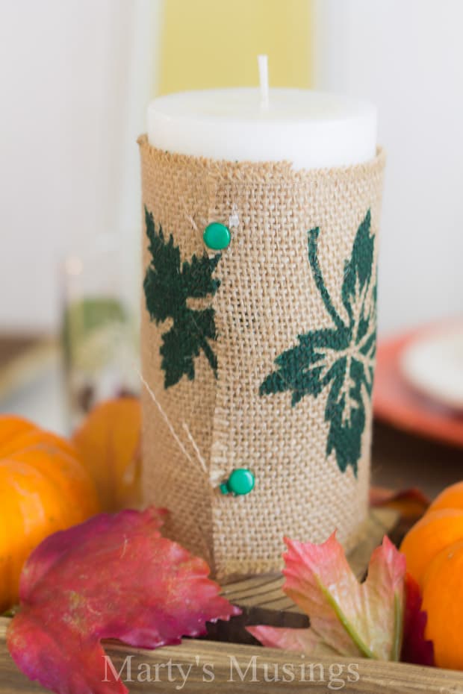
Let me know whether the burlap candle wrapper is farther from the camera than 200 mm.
yes

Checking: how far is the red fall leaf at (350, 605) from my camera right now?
400 mm

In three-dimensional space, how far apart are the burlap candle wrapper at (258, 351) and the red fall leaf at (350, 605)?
86 mm

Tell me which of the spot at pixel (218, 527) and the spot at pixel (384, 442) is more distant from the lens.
the spot at pixel (384, 442)

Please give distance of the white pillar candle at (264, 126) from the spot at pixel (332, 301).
62 mm

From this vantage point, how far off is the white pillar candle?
410 mm

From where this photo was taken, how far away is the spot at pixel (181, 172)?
421 mm

